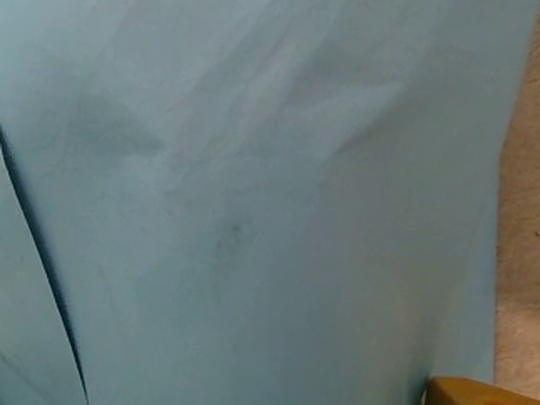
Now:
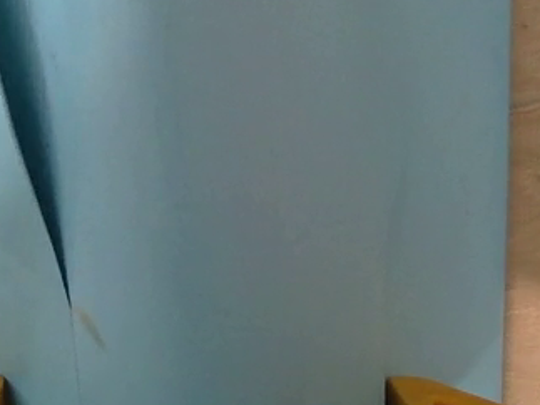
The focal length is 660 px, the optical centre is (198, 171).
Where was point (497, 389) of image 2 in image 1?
out of view
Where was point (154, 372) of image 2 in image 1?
out of view
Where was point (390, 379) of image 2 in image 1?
on the gripper
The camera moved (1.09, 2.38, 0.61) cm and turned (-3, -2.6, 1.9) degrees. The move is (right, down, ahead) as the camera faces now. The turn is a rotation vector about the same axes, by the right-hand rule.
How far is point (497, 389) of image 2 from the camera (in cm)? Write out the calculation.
Same point in image 1: out of view, so can't triangulate
Depth ~ 11.4 cm
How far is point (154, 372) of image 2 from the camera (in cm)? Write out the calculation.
Same point in image 1: out of view, so can't triangulate
Depth ~ 7.7 cm
